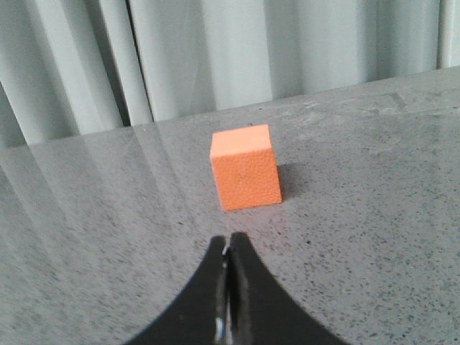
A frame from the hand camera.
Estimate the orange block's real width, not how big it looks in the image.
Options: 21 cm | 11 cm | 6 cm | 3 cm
6 cm

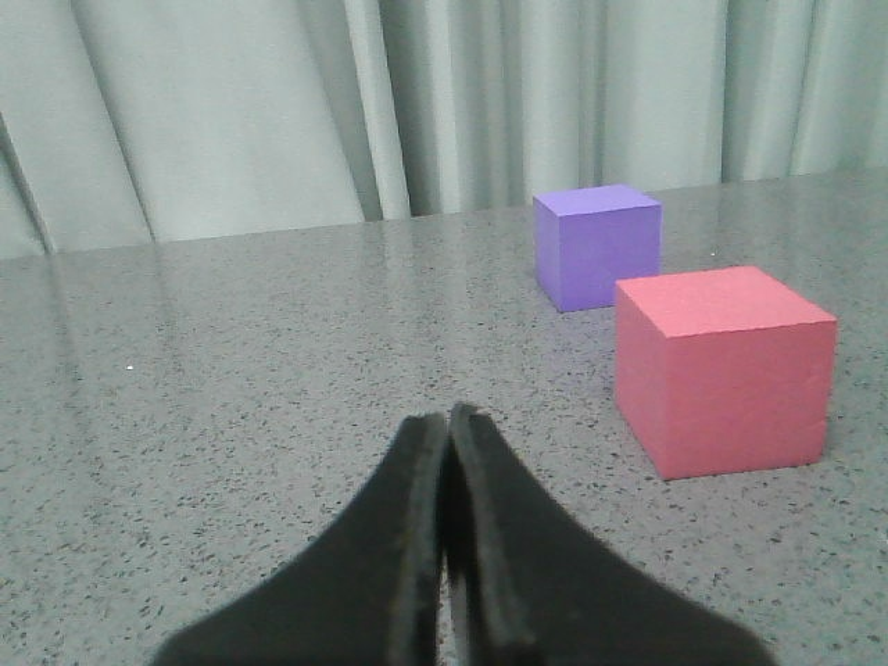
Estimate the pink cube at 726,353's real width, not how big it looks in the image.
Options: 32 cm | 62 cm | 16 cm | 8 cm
8 cm

